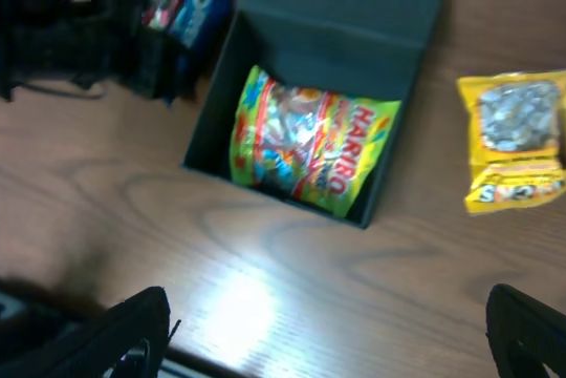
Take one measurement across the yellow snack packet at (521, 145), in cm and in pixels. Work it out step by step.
Real size ~ 13.9 cm
Endpoints: (516, 74), (526, 207)
Size in the image = sqrt((526 - 516)**2 + (207 - 74)**2) = 133 px
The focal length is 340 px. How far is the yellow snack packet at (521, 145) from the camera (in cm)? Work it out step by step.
Distance from the camera = focal length * real size / size in the image = 340 * 13.9 / 133 = 35.5 cm
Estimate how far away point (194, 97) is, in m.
0.441
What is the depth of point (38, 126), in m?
0.478
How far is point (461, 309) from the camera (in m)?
0.362
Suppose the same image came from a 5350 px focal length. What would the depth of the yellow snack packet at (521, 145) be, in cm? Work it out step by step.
Distance from the camera = focal length * real size / size in the image = 5350 * 13.9 / 133 = 559.1 cm
